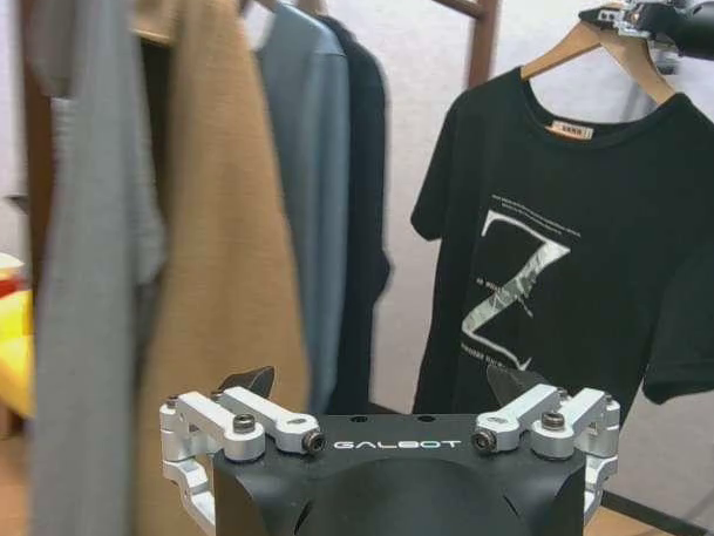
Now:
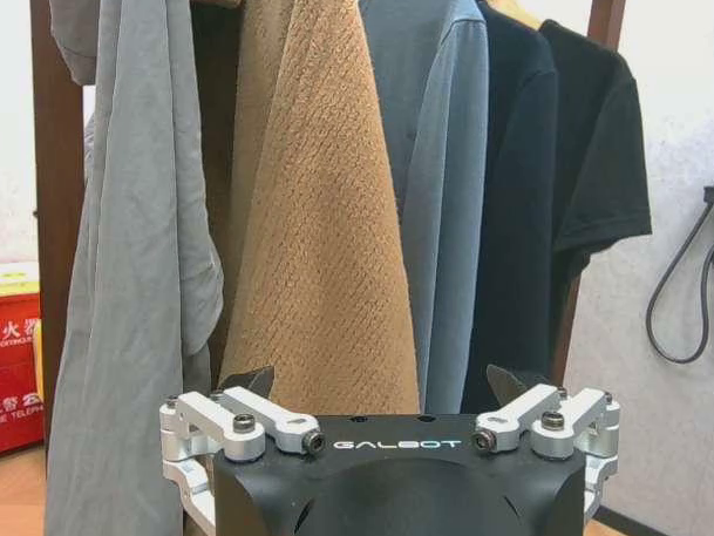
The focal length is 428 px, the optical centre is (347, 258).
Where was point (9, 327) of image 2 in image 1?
out of view
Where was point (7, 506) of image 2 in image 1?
out of view
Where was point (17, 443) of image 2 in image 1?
out of view
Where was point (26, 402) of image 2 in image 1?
out of view
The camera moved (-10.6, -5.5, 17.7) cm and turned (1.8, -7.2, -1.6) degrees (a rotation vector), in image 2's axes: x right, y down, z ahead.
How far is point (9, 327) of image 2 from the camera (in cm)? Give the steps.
In image 1: out of view, so can't triangulate
Estimated depth ~ 122.4 cm
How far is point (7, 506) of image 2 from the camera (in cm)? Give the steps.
In image 1: out of view, so can't triangulate
Estimated depth ~ 115.9 cm
